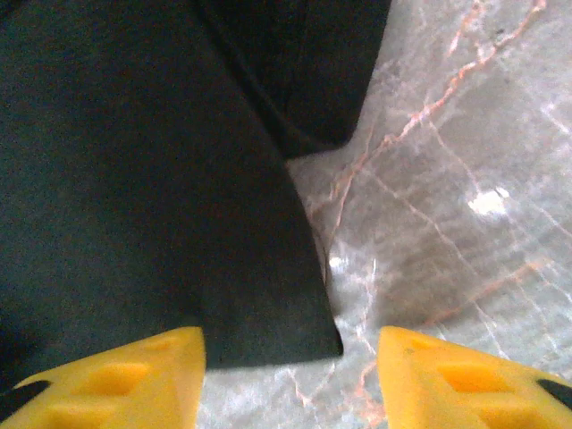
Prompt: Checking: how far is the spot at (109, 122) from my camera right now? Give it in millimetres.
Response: Maybe 78 mm.

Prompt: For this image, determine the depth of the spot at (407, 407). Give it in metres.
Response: 0.072 m, roughly.

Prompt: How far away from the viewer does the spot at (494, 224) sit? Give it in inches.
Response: Depth: 3.2 in.

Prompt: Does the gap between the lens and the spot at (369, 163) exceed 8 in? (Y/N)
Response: N

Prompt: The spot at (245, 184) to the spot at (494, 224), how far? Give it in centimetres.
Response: Straight line: 6.0 cm.

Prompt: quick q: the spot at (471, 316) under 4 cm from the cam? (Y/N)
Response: N

